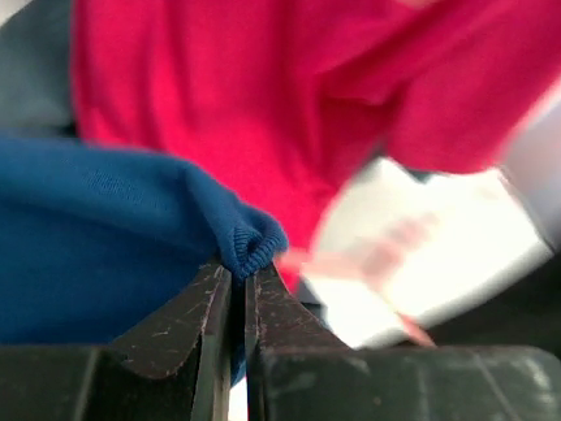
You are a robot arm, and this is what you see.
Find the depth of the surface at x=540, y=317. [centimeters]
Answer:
Roughly 16.9 centimeters.
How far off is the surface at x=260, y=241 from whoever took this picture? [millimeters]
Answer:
Roughly 130 millimeters.
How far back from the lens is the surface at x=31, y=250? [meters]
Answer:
Roughly 0.158 meters.
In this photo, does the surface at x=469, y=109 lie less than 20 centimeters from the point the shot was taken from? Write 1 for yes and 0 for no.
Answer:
0
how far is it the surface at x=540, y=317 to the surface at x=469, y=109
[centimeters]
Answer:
Roughly 22.8 centimeters.
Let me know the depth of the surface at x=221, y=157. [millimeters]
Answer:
Roughly 406 millimeters.
